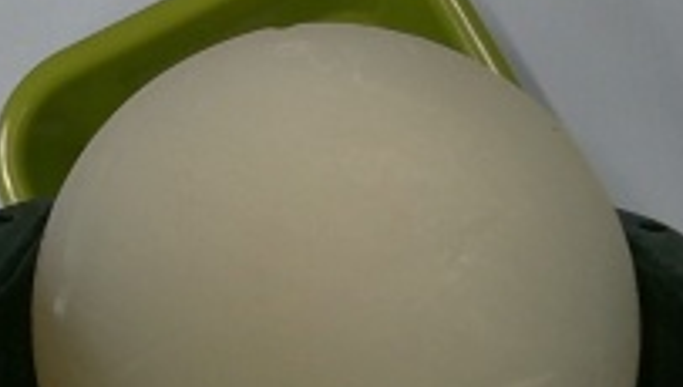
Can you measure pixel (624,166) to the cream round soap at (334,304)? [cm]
Straight line: 11.4 centimetres.
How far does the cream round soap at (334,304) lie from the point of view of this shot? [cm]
Maybe 6.9 centimetres.
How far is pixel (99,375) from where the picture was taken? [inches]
Approximately 2.8 inches.
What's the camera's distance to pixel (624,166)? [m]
Estimated at 0.165 metres.
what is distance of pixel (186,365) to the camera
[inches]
Around 2.7 inches.
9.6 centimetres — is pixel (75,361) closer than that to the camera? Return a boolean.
True
